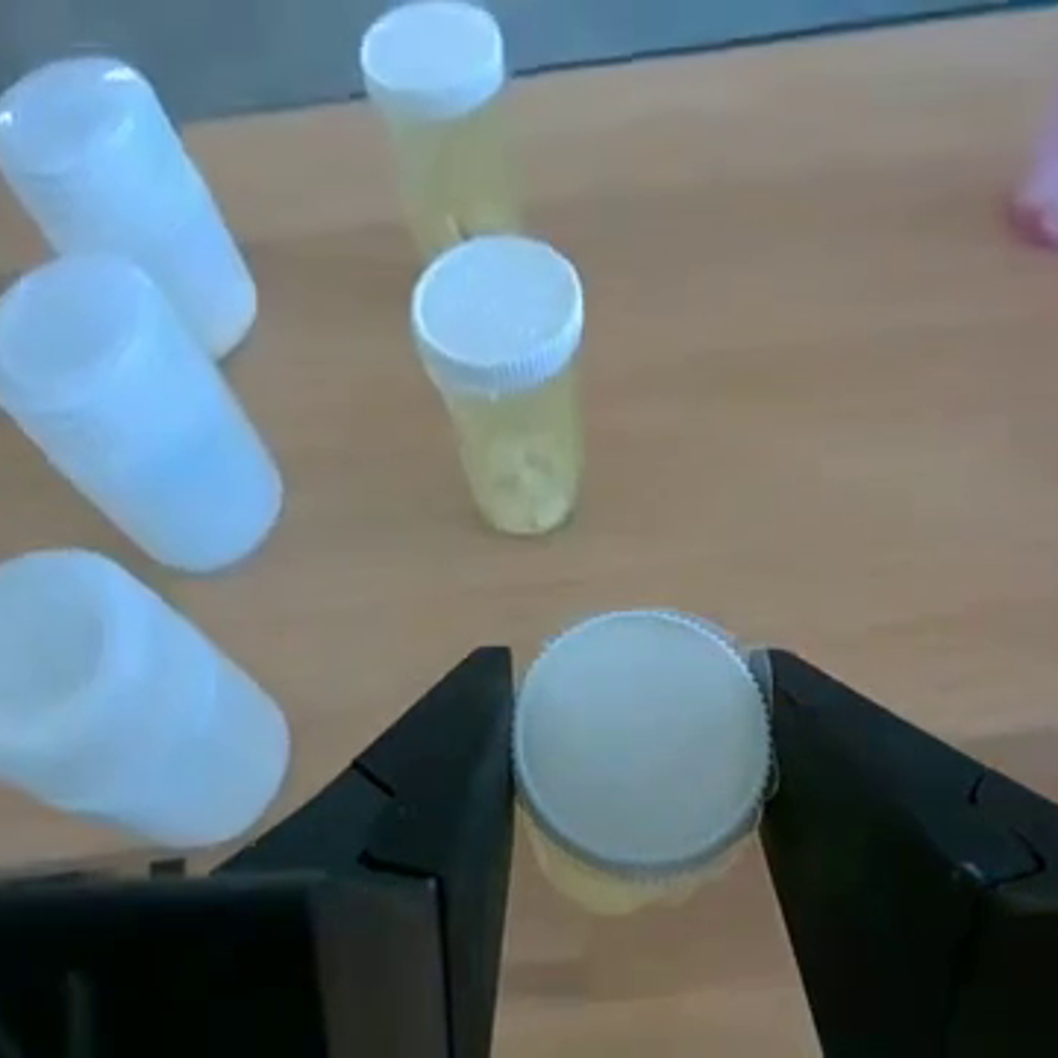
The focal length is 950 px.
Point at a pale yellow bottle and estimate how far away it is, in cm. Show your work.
Position in the image: (468, 166)
Edge pixels: (392, 138), (501, 105)
Size in the image = √((501 − 392)² + (138 − 105)²) = 114 px
True size ≈ 2.2 cm
Distance from the camera = focal length × true size ÷ size in the image = 950 × 2.2 ÷ 114 = 18.3 cm
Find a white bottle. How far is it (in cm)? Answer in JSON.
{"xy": [89, 703], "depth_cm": 12.3}
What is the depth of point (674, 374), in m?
0.214
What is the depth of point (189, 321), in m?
0.216
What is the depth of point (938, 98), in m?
0.248
